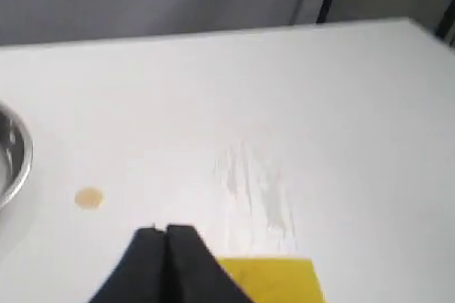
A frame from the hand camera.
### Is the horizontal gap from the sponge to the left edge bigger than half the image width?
yes

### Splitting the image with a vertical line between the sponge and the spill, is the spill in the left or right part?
left

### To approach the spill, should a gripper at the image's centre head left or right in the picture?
left

